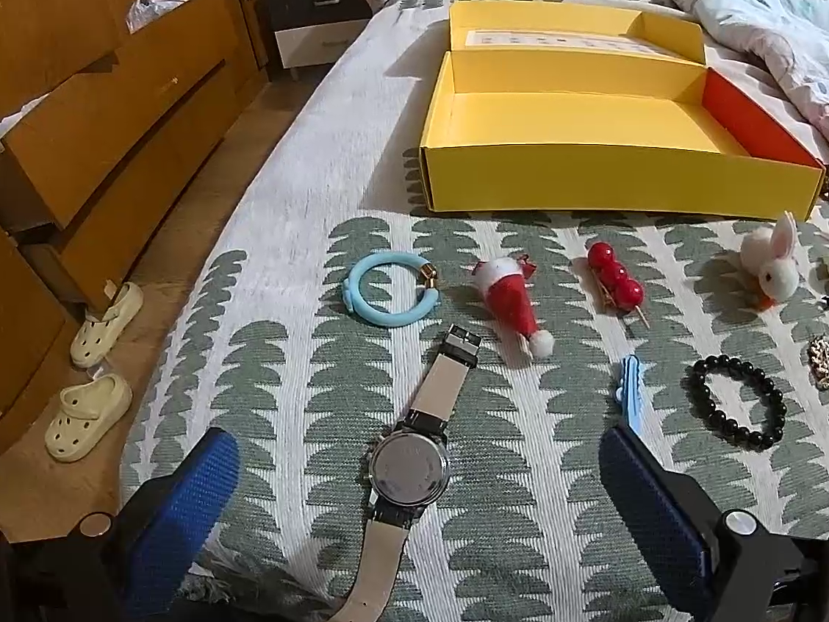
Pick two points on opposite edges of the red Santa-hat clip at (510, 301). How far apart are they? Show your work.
Physical size: about 5.6 cm
Edge pixels: (499, 257), (524, 349)
Apparent size = sqrt((524 - 499)^2 + (349 - 257)^2) = 95 px
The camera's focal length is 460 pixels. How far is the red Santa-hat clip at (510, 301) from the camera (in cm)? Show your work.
Distance = focal length * physical size / apparent size = 460 * 5.6 / 95 = 27.1 cm
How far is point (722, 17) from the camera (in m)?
0.592
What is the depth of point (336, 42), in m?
1.504
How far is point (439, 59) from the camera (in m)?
0.553
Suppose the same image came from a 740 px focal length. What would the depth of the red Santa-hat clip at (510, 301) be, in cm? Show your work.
Distance = focal length * physical size / apparent size = 740 * 5.6 / 95 = 43.6 cm
